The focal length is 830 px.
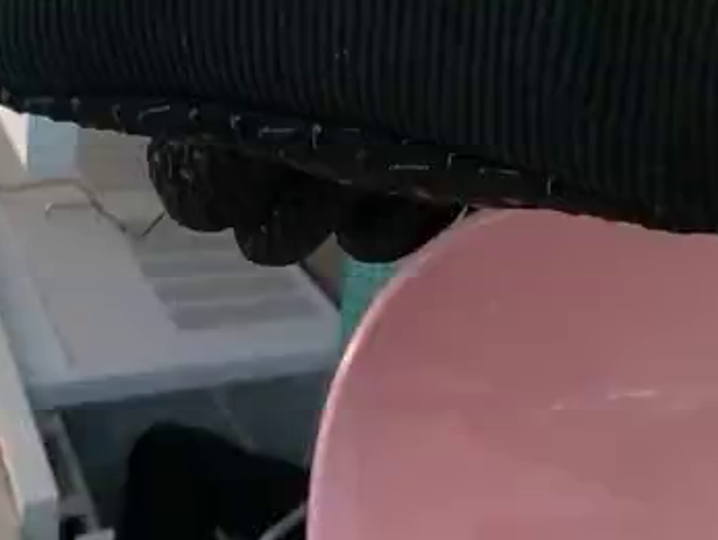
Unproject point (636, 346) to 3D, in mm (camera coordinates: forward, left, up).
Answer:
(148, -48, -14)

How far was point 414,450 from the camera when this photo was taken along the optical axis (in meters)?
0.16

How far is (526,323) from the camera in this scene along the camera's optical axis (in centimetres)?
14.9

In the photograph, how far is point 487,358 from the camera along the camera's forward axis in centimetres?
15.3

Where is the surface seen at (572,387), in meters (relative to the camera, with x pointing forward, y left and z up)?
(0.157, -0.039, -0.022)

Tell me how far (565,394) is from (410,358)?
3.0 centimetres

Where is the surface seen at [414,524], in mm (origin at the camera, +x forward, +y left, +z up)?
(164, -11, -51)

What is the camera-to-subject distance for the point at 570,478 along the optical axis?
0.538ft

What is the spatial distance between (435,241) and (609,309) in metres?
0.04

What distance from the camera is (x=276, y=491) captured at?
122.9cm

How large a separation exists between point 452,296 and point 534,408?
1.27 inches

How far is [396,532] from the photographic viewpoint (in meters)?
0.16

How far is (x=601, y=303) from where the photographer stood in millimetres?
145

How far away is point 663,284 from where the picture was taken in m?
0.14

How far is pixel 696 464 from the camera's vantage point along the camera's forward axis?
0.507ft
